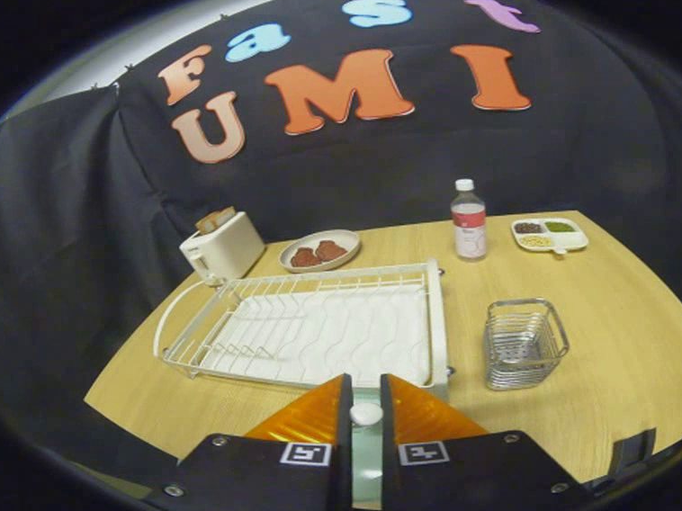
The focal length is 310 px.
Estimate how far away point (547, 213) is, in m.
0.625
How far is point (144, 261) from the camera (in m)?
1.020
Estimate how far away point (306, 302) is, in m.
0.583
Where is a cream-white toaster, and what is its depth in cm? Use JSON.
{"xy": [223, 251], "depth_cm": 70.9}
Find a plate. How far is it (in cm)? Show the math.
Position in the image: (343, 237)
Opposite edges: (279, 261), (359, 243)
Size in the image = √((359 − 279)² + (261 − 243)²) = 82 px
Physical size ≈ 20.5 cm
Distance from the camera = focal length × physical size / size in the image = 310 × 20.5 / 82 = 77.5 cm
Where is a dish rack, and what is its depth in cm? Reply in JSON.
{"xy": [526, 350], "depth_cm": 34.6}
